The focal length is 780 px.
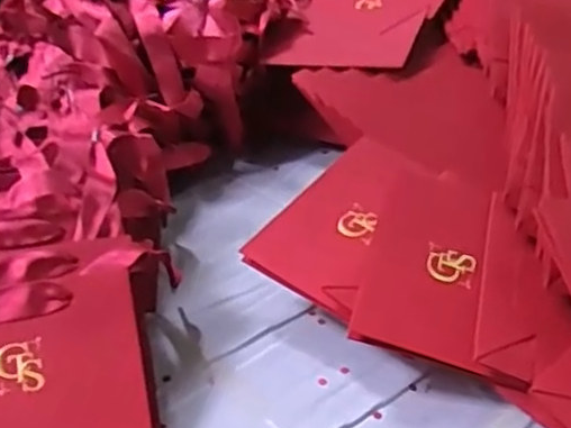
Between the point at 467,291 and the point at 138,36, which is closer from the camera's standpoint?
the point at 467,291

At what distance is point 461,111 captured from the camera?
1.943 feet

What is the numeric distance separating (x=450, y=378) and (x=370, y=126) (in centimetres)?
20.8

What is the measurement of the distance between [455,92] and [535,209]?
13.8 cm

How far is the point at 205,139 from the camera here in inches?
27.07

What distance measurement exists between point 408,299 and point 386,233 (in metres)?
0.056

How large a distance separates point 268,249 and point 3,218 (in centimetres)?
17.9

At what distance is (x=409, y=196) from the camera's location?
21.10 inches

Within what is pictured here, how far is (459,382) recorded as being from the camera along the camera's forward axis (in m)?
0.482

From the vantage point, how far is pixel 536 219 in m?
0.505

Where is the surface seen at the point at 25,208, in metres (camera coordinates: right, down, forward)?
(-0.174, -0.004, 0.513)

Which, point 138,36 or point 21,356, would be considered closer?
point 21,356

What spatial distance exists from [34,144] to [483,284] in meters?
0.333

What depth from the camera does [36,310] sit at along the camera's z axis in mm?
451

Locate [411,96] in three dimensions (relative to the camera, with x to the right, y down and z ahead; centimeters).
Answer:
(9.7, -9.0, 61.5)

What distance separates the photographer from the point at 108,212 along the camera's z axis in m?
0.516

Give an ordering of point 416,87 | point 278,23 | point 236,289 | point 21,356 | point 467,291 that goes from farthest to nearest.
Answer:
point 278,23 → point 416,87 → point 236,289 → point 467,291 → point 21,356

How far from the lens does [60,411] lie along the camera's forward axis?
16.78 inches

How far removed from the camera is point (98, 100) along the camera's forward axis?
0.627m

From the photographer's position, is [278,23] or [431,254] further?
[278,23]

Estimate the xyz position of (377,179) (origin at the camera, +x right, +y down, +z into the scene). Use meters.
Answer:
(0.064, -0.024, 0.555)

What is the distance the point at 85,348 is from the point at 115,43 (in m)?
0.302

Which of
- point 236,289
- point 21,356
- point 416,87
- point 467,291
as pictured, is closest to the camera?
point 21,356
